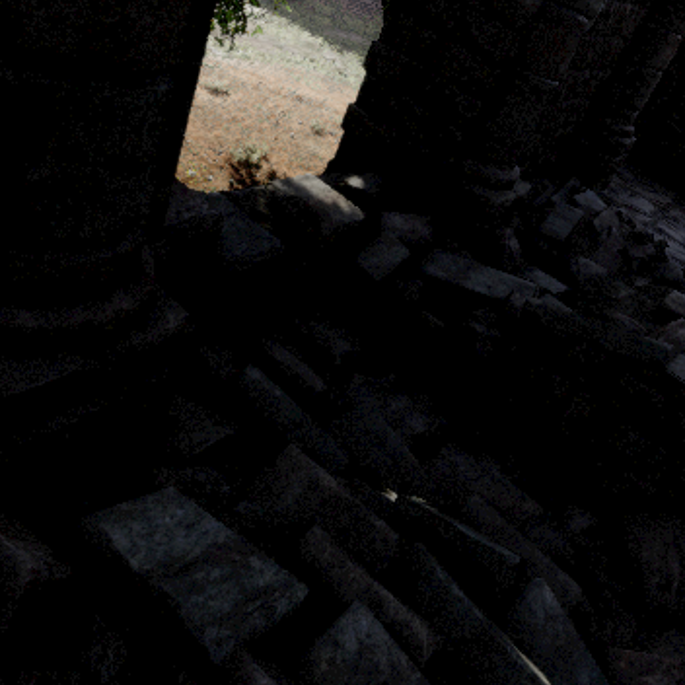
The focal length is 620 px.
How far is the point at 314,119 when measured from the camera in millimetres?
11352

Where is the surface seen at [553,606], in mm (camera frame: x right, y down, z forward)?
(1153, 1397, 3412)

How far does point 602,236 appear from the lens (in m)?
7.72

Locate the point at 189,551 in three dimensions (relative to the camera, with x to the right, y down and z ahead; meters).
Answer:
(-0.61, 0.84, 2.77)

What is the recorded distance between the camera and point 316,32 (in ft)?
54.1

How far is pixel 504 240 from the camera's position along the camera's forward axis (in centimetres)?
637

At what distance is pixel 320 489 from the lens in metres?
3.44

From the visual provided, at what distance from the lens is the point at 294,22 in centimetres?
1642

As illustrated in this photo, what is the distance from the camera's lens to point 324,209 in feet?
18.1

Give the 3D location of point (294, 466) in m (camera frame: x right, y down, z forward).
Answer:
(-0.24, 0.65, 3.56)

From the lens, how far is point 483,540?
11.2ft

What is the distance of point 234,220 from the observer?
4.91 meters
